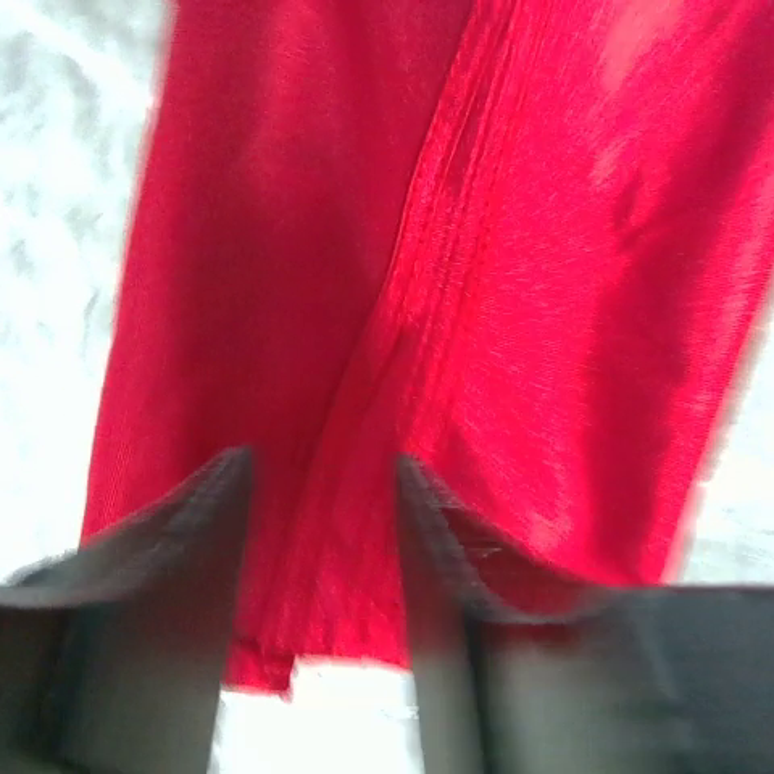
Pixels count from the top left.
Prompt: is the cloth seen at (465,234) left of the jaws
(yes/no)
Response: no

Prompt: how far forward along the gripper's axis is the cloth relative to the finger tips
No need to be exact.
Response: Still 4 centimeters.

